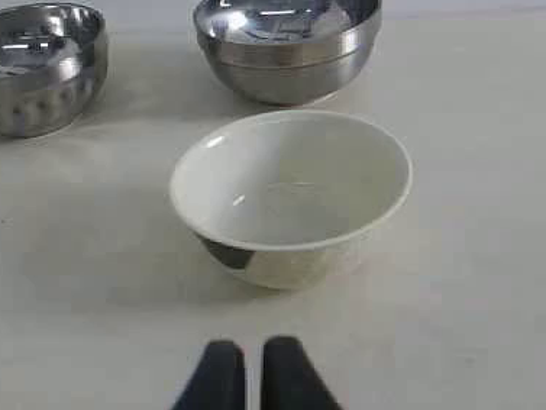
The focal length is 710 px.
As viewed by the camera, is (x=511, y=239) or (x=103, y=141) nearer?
(x=511, y=239)

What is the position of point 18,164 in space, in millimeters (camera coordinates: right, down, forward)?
(-183, -29, 508)

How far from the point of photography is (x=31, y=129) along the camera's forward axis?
523 millimetres

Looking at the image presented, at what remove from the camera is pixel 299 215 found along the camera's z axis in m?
0.43

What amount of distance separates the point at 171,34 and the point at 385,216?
401 millimetres

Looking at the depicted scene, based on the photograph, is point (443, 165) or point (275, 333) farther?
point (443, 165)

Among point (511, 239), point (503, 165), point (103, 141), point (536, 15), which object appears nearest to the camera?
point (511, 239)

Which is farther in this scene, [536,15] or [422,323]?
[536,15]

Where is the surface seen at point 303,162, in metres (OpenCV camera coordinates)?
(0.019, -0.026, 0.436)

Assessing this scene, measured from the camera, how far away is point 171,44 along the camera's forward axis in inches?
25.88

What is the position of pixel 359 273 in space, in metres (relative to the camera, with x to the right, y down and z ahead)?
(0.047, 0.037, 0.387)

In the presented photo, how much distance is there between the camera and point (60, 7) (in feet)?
1.88

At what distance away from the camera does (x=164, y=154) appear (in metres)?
0.50

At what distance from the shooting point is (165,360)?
1.145 feet

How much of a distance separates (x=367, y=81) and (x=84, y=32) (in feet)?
0.74

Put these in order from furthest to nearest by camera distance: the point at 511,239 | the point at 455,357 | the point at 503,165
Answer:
the point at 503,165 > the point at 511,239 > the point at 455,357

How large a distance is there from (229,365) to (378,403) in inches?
9.03

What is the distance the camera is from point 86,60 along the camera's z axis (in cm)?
51.4

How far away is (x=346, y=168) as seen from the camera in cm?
42.0

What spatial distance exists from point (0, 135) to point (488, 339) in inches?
14.84

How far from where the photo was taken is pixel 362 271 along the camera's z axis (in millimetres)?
388

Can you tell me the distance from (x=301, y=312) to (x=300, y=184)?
102mm

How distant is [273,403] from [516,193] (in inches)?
14.55
